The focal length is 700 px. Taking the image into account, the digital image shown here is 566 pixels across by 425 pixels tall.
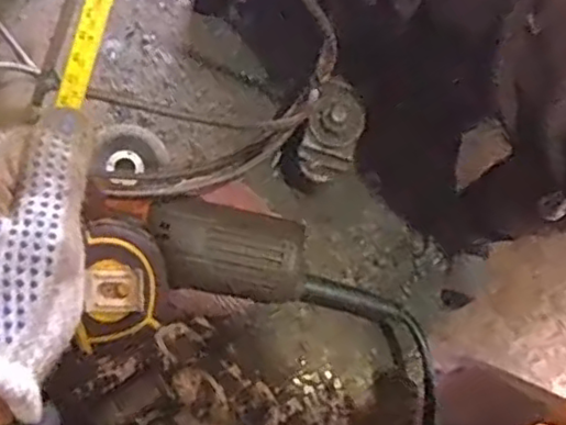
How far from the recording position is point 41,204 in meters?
0.272

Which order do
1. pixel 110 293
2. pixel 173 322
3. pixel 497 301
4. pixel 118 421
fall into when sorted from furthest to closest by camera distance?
pixel 497 301 > pixel 173 322 > pixel 118 421 > pixel 110 293

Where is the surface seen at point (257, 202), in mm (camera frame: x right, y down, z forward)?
(-20, -7, 509)

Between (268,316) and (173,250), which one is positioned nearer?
(173,250)

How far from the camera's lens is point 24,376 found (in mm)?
257

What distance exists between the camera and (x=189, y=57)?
53.3 cm

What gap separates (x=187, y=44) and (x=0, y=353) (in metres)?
0.340

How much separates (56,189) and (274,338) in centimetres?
25.6

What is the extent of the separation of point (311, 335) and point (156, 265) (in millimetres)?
211

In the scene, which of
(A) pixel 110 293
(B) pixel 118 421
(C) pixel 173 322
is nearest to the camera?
(A) pixel 110 293

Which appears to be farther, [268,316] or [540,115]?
[268,316]

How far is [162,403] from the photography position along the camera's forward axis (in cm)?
45.5

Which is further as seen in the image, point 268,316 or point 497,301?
point 497,301

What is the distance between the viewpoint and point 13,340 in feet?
0.834

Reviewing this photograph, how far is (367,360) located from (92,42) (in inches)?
11.94

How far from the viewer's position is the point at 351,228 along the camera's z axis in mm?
521

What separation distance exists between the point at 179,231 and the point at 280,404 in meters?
0.142

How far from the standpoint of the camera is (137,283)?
11.94 inches

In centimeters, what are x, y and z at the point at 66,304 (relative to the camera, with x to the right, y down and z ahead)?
(-8.6, 3.7, 27.0)

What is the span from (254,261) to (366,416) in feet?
0.445

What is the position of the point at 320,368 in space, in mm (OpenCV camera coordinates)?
(23, 106, 498)

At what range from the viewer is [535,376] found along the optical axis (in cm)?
138.4

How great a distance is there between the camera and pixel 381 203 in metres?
0.526
